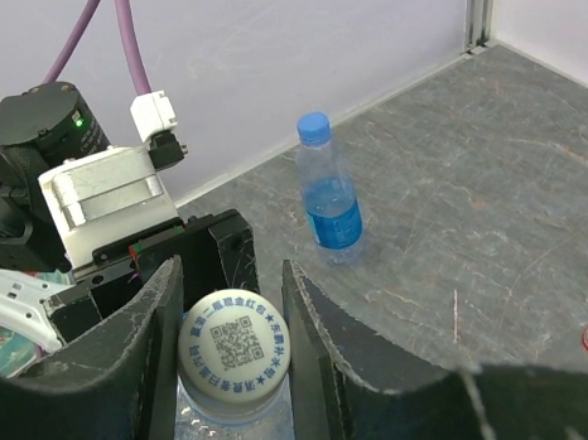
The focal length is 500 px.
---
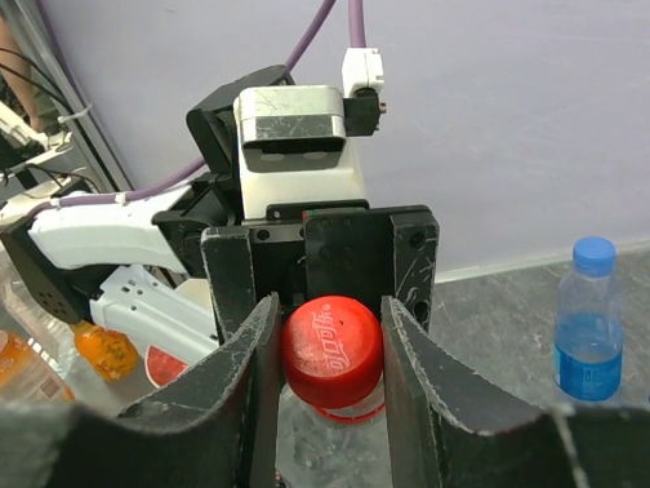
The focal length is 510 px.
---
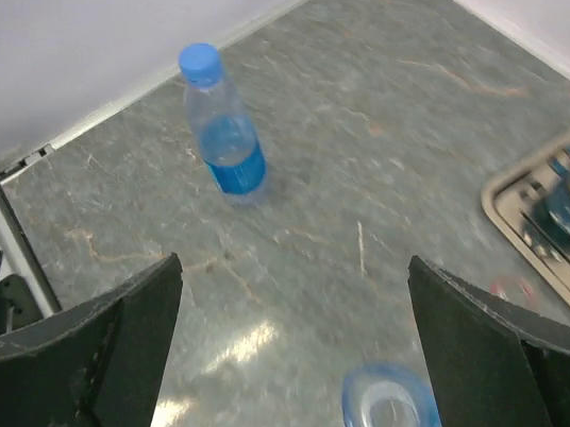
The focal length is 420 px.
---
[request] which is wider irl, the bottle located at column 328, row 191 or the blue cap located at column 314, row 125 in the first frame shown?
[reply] The bottle.
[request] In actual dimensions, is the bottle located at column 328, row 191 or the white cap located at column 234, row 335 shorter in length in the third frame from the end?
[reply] The white cap.
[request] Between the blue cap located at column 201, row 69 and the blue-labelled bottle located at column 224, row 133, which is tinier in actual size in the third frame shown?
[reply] The blue cap.
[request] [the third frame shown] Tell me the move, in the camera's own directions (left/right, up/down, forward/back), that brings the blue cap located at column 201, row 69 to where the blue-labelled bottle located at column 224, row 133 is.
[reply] 0.007 metres to the right / 0.038 metres down / 0.063 metres forward.
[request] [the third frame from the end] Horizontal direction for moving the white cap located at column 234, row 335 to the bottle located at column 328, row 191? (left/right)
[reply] Right.
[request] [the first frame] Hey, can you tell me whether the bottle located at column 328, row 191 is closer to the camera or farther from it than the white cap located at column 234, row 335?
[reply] Farther.
